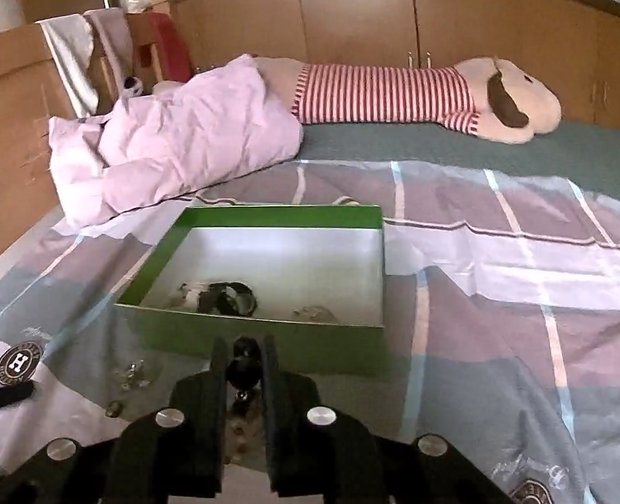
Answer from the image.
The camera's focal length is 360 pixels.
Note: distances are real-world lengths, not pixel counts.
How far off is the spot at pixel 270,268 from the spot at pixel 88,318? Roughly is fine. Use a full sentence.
The spot at pixel 88,318 and the spot at pixel 270,268 are 26cm apart.

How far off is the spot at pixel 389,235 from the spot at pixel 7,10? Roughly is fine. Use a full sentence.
The spot at pixel 7,10 and the spot at pixel 389,235 are 231cm apart.

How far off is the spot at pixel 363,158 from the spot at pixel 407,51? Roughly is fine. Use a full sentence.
The spot at pixel 407,51 and the spot at pixel 363,158 are 59cm apart.

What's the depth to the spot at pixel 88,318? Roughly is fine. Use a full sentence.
From the viewpoint of this photo, the spot at pixel 88,318 is 41cm away.

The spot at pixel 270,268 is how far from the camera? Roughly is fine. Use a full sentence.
The distance between the camera and the spot at pixel 270,268 comes out to 48cm.

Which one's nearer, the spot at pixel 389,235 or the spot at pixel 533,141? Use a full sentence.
The nearer to the camera, of the spot at pixel 389,235 and the spot at pixel 533,141, is the spot at pixel 389,235.

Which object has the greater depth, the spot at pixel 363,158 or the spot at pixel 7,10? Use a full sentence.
As for the spot at pixel 363,158 and the spot at pixel 7,10, the farther away is the spot at pixel 7,10.

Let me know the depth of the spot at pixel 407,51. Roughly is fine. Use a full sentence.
The estimated depth of the spot at pixel 407,51 from the camera is 105cm.

